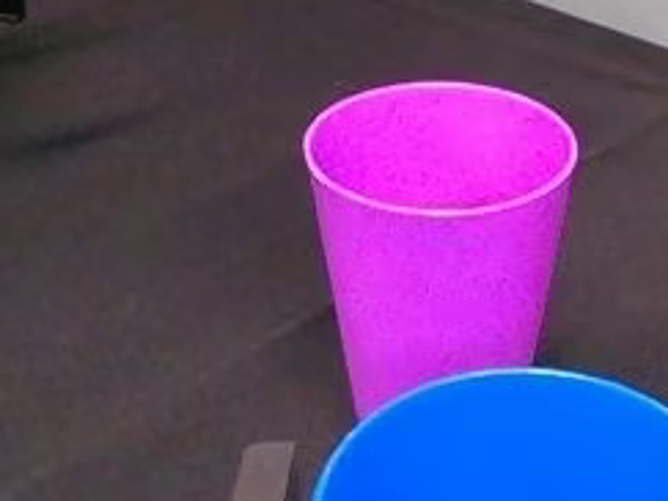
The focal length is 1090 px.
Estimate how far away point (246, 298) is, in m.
0.34
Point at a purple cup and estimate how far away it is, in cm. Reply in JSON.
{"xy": [435, 177], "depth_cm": 29.0}
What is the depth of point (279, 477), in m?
0.17
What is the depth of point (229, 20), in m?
0.53
